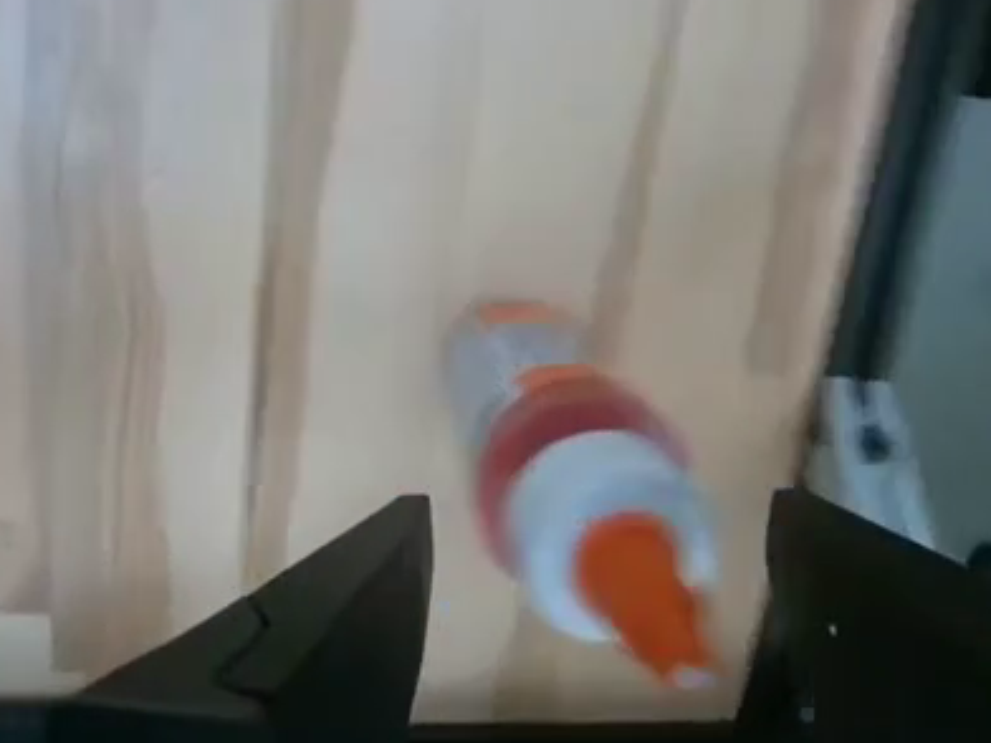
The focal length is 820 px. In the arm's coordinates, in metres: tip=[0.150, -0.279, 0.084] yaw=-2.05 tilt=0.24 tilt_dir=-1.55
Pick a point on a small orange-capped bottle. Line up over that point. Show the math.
Small orange-capped bottle: at (570, 489)
Where the gripper would land: (612, 524)
Gap right in the picture ≈ -0.005 m
Gap up in the picture ≈ 0.004 m
Picture right, in the arm's axes = (cos(yaw), sin(yaw)) = (cos(-2.05), sin(-2.05)) = (-0.461, -0.887)
Picture up, in the arm's axes = (-sin(yaw), cos(yaw)) = (0.887, -0.461)
Move = gap right * picture right + gap up * picture up = -0.005 * (-0.461, -0.887) + 0.004 * (0.887, -0.461) = (0.006, 0.003) m
Target = tip + move = (0.150, -0.279) + (0.006, 0.003) = (0.156, -0.276) m
Distance to move = sqrt(0.006^2 + 0.003^2) = 0.007 m
Already lined up (within 0.02 m)? 0.007 < 0.02, so yes
